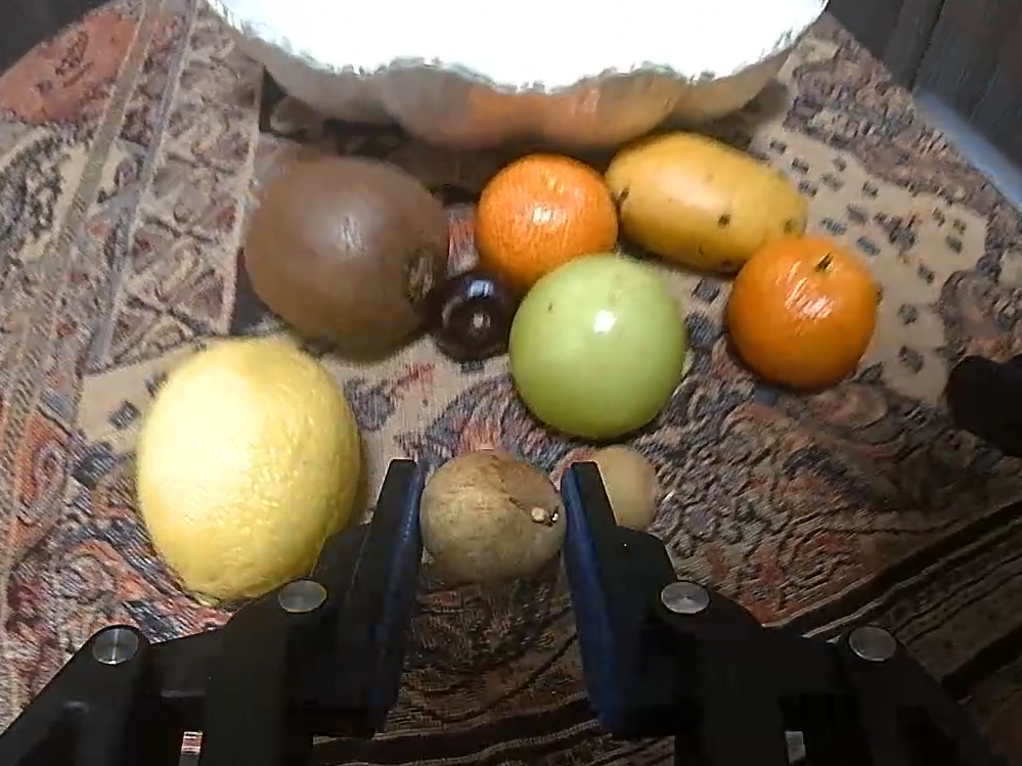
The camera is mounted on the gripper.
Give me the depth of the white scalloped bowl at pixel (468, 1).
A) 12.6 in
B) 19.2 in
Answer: A)
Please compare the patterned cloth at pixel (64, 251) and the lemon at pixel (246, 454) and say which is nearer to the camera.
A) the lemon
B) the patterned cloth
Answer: A)
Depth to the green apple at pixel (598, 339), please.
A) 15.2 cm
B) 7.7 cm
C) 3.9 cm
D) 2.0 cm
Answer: A)
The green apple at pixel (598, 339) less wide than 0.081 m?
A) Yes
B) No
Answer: A)
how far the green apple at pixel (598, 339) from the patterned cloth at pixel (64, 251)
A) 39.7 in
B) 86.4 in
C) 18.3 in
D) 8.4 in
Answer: D)
